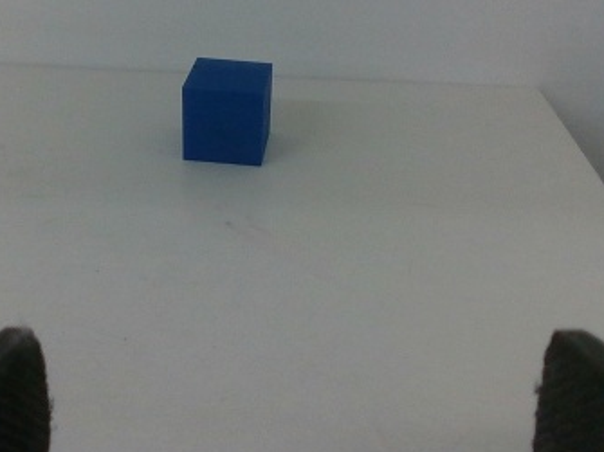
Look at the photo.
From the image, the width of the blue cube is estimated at 5.3 centimetres.
